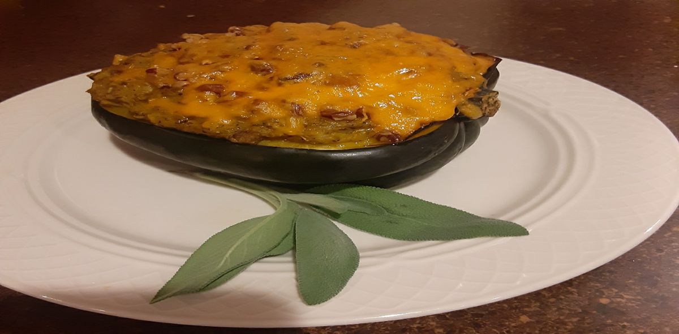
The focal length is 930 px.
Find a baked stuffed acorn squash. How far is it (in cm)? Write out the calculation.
Position in the image: (302, 101)
Endpoints: (95, 101), (499, 104)
Size in the image = sqrt((499 - 95)**2 + (104 - 101)**2) = 404 px
Physical size ~ 14.1 cm
Depth = focal length * physical size / size in the image = 930 * 14.1 / 404 = 32.5 cm
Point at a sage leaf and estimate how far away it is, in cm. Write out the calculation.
Position in the image: (413, 217)
Endpoints: (308, 191), (525, 234)
Size in the image = sqrt((525 - 308)**2 + (234 - 191)**2) = 221 px
Physical size ~ 7.3 cm
Depth = focal length * physical size / size in the image = 930 * 7.3 / 221 = 30.7 cm
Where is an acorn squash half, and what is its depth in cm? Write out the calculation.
Position in the image: (305, 161)
Endpoints: (95, 116), (462, 150)
Size in the image = sqrt((462 - 95)**2 + (150 - 116)**2) = 369 px
Physical size ~ 12.8 cm
Depth = focal length * physical size / size in the image = 930 * 12.8 / 369 = 32.3 cm
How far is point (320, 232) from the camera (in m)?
0.295
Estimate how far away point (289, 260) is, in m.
0.288
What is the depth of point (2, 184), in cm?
33.5
